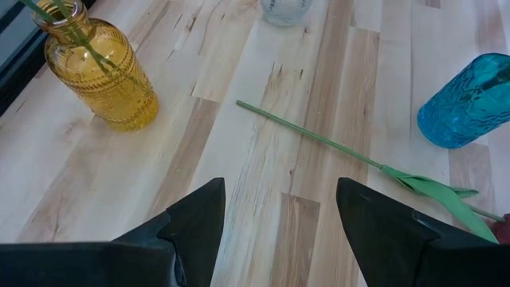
Does the blue vase at <466, 110> appear on the left or right relative to the tool tip?
right
Need to align with the small amber vase at <91, 59>: what's my horizontal and vertical correction, in cm?
14.3 cm to the left, 5.1 cm up
In the wrist camera's image, what's the vertical gap between the blue vase at <466, 110> and the gripper's pointing direction, in cm?
0.4 cm up
Relative to the gripper, how far over to the left or right is the green stem at <247, 106>, in cm?
2.3 cm to the left
